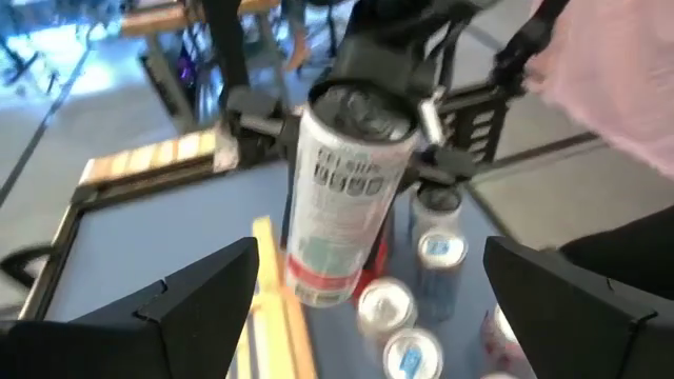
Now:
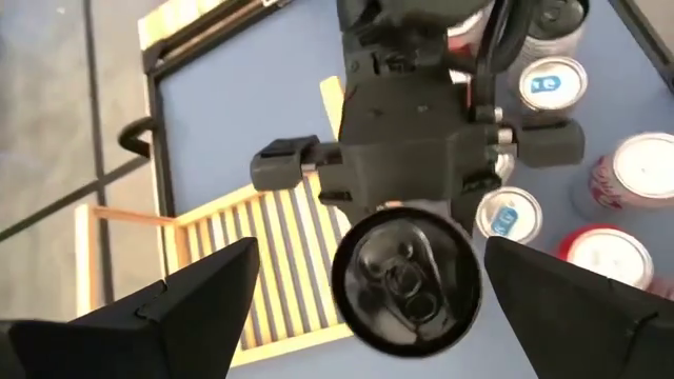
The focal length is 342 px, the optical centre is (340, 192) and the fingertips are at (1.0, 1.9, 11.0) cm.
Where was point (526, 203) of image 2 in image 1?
[429, 346]
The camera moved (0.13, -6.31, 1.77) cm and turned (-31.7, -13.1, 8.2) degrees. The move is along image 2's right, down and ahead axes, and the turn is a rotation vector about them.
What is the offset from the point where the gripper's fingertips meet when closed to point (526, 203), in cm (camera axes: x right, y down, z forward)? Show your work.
Same point in image 1: (429, 346)
Lens distortion: small
Without the rotation = (429, 346) rotated by (31.7, 13.1, -8.2) degrees = (518, 131)
Parallax in y = 131 - 203 = -72 px
Pixels from centre = 131 - 192 = -61 px
Depth = (focal length · move down - pixels from centre · move ahead) / parallax = (342 · (-6.31) - (-61) · 1.77) / (-72) = (-2158.02 - (-107.97)) / (-72) = -2050.05 / (-72) = 28.5 cm
Right of the camera = (x - centre x) · depth / focal length = (526 - 340) · 28.5 / 342 = 15.5 cm
Down from the camera = (y - centre y) · depth / focal length = (203 - 192) · 28.5 / 342 = 0.9 cm
Offset = (right, down, depth) - fingertips = (15.5, 0.9, 28.5) - (1.0, 1.9, 11.0) = (14.5, -1.0, 17.5) cm
Is that point where the fingertips would close? no
